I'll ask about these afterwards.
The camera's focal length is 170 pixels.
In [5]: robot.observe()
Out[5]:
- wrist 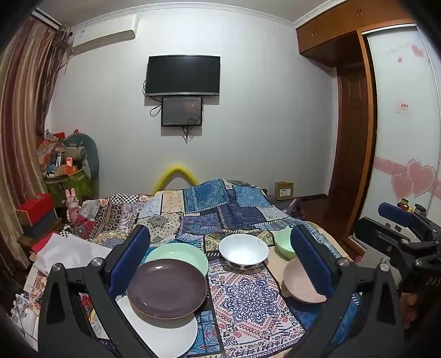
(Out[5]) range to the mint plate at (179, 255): 467mm
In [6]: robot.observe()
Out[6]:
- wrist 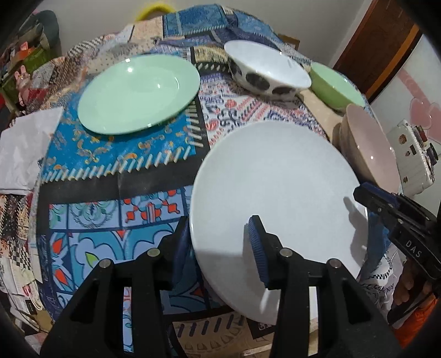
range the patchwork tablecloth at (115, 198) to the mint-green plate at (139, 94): 148mm
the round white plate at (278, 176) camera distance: 151mm
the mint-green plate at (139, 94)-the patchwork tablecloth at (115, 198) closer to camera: the patchwork tablecloth
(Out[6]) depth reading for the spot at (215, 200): 121mm
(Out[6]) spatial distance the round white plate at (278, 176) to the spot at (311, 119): 129mm
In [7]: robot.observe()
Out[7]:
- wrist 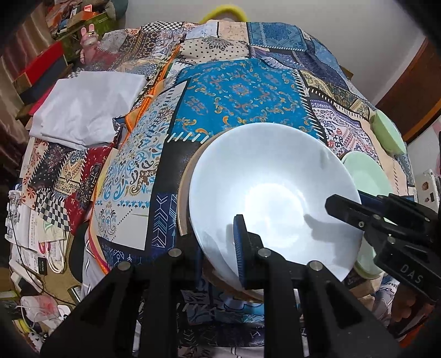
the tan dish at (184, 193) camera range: 109mm
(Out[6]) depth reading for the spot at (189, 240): 104mm
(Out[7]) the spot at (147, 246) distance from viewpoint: 138mm
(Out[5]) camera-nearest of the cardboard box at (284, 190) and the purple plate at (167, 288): the purple plate
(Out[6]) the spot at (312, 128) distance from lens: 198mm
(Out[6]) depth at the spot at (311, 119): 210mm
